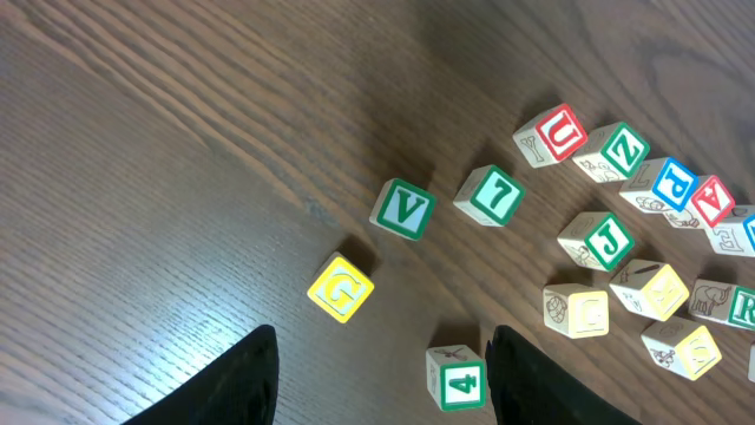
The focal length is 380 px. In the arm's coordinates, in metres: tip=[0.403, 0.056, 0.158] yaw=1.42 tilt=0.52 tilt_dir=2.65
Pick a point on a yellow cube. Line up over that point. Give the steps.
Yellow cube: at (342, 288)
Spot straight below the gripper: (334, 276)
Error right in the image ≈ 0.005 m
Error up in the image ≈ -0.007 m
Image right, in the arm's axes = (cos(yaw), sin(yaw)) = (cos(1.42), sin(1.42)) = (0.150, 0.989)
Image up, in the arm's axes = (-sin(yaw), cos(yaw)) = (-0.989, 0.150)
Move = error right × image right + error up × image up = 0.005 × (0.150, 0.989) + (-0.007) × (-0.989, 0.150) = (0.008, 0.004) m
Target = tip + move = (0.403, 0.056) + (0.008, 0.004) = (0.411, 0.060) m
Distance to move = √(0.008² + 0.004²) = 0.009 m
Lined up before the move (within 0.02 m)? 0.009 < 0.02, so yes
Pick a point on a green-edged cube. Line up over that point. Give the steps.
Green-edged cube: at (402, 211)
Spot straight below the gripper: (334, 276)
Error right in the image ≈ 0.041 m
Error up in the image ≈ 0.039 m
Image right, in the arm's axes = (cos(yaw), sin(yaw)) = (cos(1.42), sin(1.42)) = (0.150, 0.989)
Image up, in the arm's axes = (-sin(yaw), cos(yaw)) = (-0.989, 0.150)
Move = error right × image right + error up × image up = 0.041 × (0.150, 0.989) + 0.039 × (-0.989, 0.150) = (-0.032, 0.046) m
Target = tip + move = (0.403, 0.056) + (-0.032, 0.046) = (0.371, 0.102) m
Distance to move = √((-0.032)² + 0.046²) = 0.056 m
Lined up before the move (within 0.02 m)? 0.056 ≥ 0.02, so no
